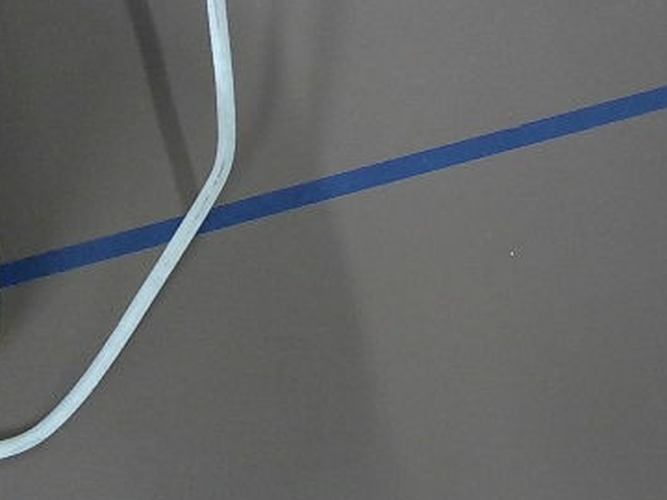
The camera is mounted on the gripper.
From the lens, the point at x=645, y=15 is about 39 centimeters away.
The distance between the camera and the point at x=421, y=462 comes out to 39 centimeters.
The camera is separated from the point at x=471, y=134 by 39 centimeters.
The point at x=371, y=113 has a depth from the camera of 39 centimeters.
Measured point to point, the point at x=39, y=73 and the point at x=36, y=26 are 2 centimeters apart.
